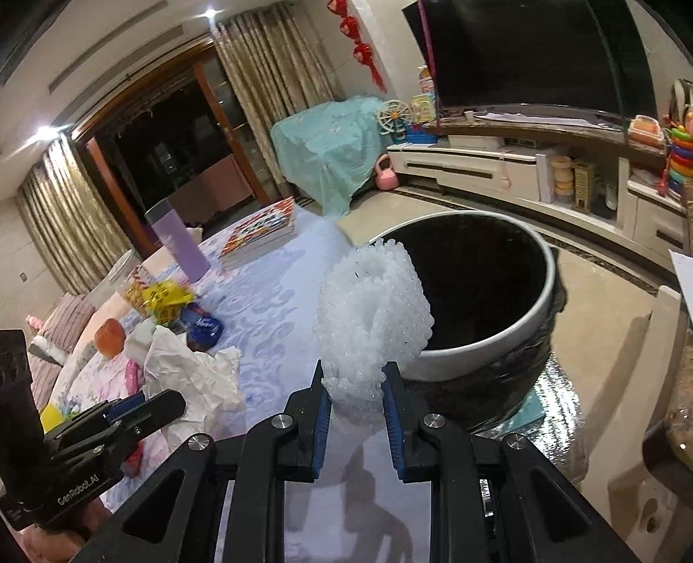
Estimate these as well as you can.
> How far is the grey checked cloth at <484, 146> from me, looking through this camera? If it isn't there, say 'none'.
none
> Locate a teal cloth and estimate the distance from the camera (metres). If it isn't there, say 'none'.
<335, 152>, 1.78 metres
